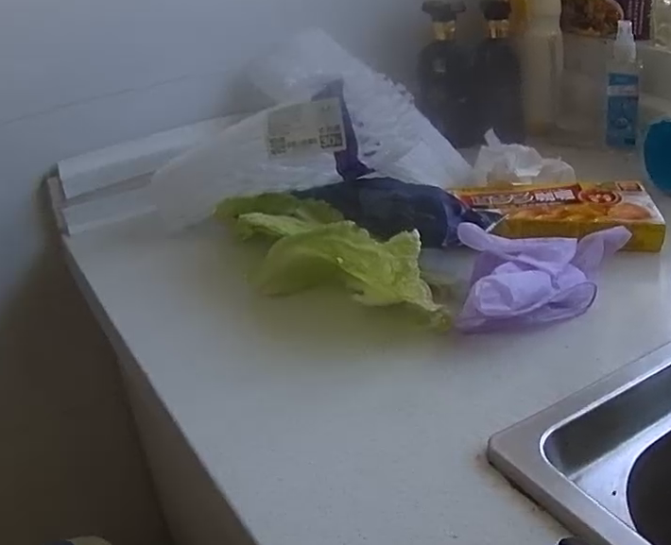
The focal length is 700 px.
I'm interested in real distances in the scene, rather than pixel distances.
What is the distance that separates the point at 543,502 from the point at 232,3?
0.519 meters

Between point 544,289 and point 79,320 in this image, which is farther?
point 79,320

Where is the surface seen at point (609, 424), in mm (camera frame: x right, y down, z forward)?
(135, 72, 327)

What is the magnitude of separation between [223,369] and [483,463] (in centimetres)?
14.9

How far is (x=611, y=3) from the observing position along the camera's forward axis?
701 mm

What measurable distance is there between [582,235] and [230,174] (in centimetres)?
25.7

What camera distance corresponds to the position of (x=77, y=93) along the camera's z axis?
1.881 feet

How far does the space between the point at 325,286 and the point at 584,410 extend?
0.617 feet

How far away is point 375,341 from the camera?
0.386m

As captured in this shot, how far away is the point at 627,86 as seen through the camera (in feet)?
2.159

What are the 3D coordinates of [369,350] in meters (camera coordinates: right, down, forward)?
(0.018, 0.042, 0.379)

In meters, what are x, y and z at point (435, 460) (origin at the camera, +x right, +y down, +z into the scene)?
(0.043, 0.080, 0.297)

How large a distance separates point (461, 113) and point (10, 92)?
0.430 meters

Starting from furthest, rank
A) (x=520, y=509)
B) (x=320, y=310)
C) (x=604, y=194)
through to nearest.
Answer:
(x=604, y=194)
(x=320, y=310)
(x=520, y=509)

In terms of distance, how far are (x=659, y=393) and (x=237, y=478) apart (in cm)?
22.2

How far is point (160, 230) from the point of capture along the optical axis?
0.568 meters

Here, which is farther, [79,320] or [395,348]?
[79,320]

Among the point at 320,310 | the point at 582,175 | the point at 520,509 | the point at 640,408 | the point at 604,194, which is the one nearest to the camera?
the point at 520,509

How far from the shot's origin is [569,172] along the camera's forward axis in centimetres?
55.4

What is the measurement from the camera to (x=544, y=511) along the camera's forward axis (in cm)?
26.3

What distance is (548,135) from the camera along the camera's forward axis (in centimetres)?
73.6

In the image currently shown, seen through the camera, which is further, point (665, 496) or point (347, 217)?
point (347, 217)

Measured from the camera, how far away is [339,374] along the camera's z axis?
36.0cm
